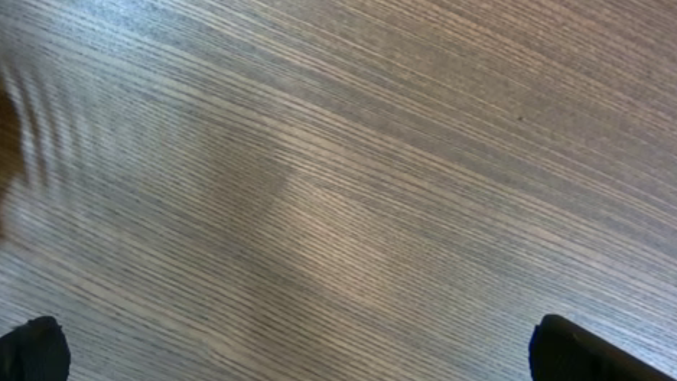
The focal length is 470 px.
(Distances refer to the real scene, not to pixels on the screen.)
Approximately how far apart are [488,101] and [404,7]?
0.062 meters

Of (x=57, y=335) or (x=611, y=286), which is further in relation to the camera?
(x=611, y=286)

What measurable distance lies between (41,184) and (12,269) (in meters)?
0.043

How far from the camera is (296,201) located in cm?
22.7

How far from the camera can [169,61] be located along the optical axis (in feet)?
0.703

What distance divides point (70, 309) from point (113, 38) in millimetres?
130

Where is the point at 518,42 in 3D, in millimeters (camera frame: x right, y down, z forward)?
(90, -74, 239)

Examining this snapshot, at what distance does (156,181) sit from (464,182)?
15.0 centimetres

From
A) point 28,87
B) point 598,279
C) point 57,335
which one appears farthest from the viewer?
point 598,279

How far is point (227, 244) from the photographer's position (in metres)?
0.223

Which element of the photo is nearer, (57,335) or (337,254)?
(57,335)

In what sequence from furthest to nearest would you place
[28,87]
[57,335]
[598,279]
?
[598,279] > [28,87] > [57,335]

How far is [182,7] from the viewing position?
0.214 meters

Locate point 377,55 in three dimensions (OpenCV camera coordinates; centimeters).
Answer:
(1.9, -6.6, 22.9)

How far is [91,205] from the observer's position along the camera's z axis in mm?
213

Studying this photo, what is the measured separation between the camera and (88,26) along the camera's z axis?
0.682 ft

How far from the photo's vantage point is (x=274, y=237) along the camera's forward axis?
226 mm

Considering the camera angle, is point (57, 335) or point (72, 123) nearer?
point (57, 335)

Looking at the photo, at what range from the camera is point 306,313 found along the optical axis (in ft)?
0.758

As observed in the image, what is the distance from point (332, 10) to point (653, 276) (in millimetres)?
214

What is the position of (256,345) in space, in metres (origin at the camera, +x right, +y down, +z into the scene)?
(-0.041, 0.076, 0.228)

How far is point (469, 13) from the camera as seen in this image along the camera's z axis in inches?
9.22

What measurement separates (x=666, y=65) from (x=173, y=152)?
0.253m
